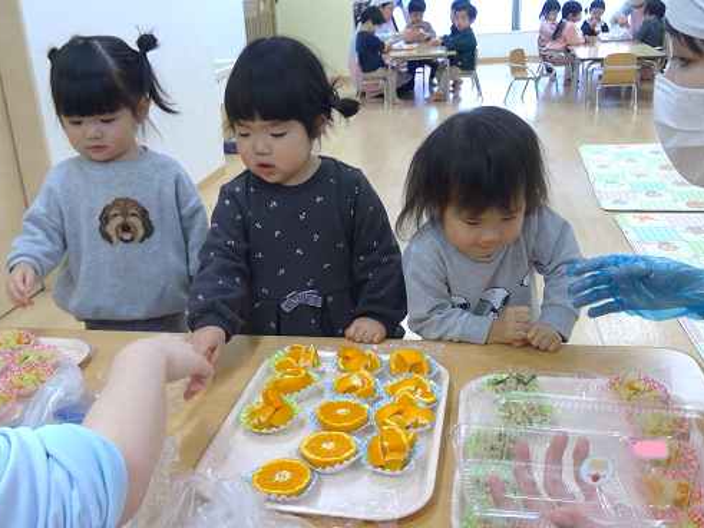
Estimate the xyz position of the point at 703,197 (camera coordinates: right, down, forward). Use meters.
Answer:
(2.39, -0.45, 4.32)

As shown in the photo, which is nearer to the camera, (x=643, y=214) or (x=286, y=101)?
(x=286, y=101)

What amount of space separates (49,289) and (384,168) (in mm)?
2962

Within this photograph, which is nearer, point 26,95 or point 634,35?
point 26,95

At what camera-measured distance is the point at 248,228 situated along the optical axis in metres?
1.42

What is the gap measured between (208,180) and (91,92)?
3539 millimetres

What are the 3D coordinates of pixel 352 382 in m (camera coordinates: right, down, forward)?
(0.00, 0.20, 1.05)

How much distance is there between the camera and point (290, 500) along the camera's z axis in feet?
2.67

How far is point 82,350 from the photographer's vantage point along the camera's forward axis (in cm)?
123

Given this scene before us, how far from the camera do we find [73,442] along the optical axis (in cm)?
52

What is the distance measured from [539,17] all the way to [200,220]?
11.9 m

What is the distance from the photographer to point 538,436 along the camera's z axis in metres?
0.86

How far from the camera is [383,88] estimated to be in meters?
9.01

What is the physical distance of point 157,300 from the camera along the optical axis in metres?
1.57

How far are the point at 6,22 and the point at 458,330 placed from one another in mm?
2619

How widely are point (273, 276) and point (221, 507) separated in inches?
28.4

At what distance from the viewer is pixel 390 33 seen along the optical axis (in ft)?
30.3

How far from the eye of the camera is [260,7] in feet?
28.5

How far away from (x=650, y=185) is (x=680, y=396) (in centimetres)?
405

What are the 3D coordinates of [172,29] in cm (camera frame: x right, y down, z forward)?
(-120, -157, 411)

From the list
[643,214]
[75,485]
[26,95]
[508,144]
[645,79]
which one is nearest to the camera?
[75,485]

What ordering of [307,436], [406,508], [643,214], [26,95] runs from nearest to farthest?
[406,508]
[307,436]
[26,95]
[643,214]

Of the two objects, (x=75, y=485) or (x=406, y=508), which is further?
(x=406, y=508)
